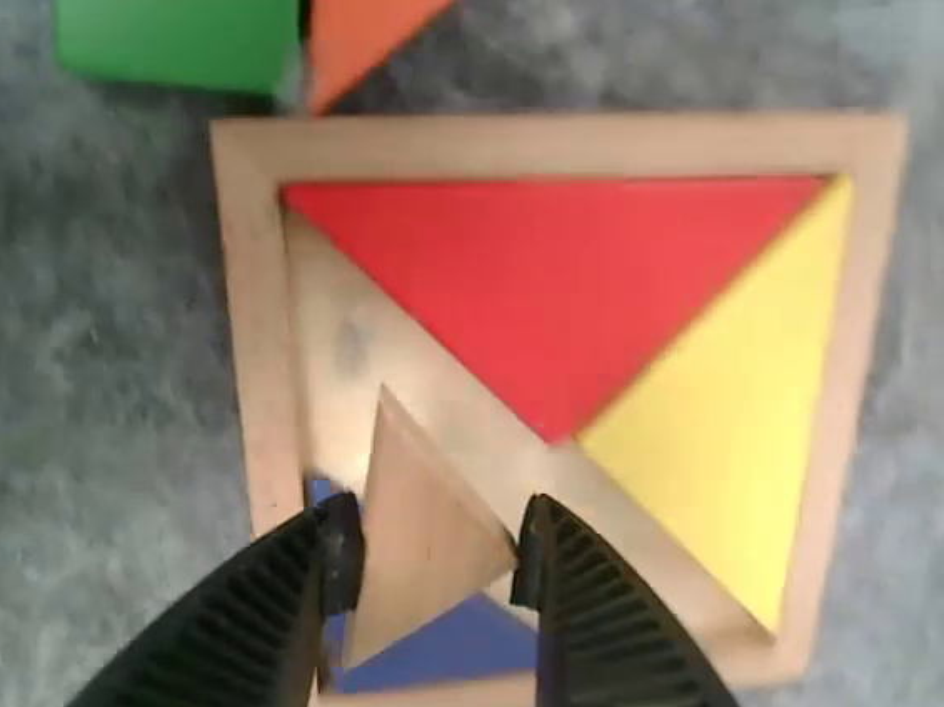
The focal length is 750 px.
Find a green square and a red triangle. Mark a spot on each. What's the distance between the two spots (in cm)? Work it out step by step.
Green square: pixel (237, 45), depth ≈ 11.2 cm
Red triangle: pixel (556, 284), depth ≈ 13.4 cm
Offset across the image ≈ 6.0 cm
Depth offset = 13.4 - 11.2 = 2.2 cm
Total distance = √(offset across the image² + depth offset²) = √(6.0² + 2.2²) = 6.4 cm
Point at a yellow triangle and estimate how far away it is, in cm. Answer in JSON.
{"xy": [704, 441], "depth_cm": 14.9}
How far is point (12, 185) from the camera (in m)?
0.124
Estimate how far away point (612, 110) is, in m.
0.134
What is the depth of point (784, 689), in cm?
18.5
